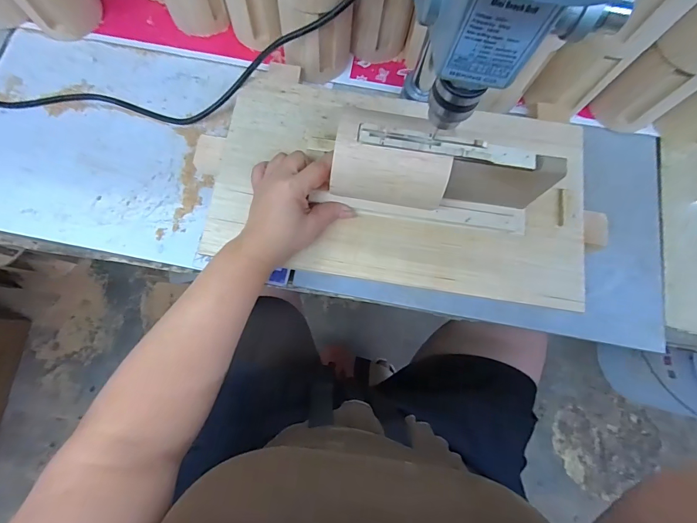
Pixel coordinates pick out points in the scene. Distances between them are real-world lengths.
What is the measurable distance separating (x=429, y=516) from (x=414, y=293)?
8.58 inches

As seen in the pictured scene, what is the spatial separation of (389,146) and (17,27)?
0.51 metres

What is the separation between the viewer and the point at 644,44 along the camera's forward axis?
0.35 metres

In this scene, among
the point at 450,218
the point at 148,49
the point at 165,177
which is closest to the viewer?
the point at 450,218

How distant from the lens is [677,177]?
0.45 meters

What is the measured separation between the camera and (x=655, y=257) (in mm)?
417

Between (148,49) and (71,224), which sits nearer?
(71,224)

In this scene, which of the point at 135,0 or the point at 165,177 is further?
the point at 135,0

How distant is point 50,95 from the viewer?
0.43m

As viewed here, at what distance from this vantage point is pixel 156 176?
40.9 centimetres

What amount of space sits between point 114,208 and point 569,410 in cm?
116.8

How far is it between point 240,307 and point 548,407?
1.03 metres

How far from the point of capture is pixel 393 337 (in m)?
1.02

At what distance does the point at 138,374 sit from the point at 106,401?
0.03 meters

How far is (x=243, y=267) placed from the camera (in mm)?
304

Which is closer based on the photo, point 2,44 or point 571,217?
point 571,217

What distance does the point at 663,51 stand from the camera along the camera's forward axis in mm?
359

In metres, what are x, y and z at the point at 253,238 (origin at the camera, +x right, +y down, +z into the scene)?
(-0.082, -0.020, 0.313)

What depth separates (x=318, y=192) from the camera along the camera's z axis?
364 millimetres

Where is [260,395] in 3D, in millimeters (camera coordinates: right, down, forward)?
(-110, 165, 452)

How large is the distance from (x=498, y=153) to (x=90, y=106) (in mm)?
457

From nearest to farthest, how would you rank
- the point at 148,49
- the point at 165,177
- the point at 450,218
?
1. the point at 450,218
2. the point at 165,177
3. the point at 148,49

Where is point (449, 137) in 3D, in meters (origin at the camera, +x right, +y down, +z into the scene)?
(0.084, -0.105, 0.310)
